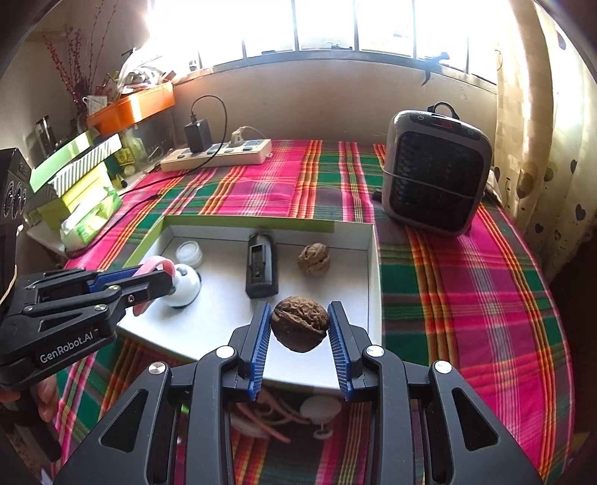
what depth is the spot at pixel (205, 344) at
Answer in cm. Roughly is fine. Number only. 17
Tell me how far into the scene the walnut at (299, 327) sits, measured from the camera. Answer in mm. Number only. 106
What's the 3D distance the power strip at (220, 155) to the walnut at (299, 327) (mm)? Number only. 395
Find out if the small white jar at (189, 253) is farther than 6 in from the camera yes
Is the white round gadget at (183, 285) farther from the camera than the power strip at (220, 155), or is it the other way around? power strip
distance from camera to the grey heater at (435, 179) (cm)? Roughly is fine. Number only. 19
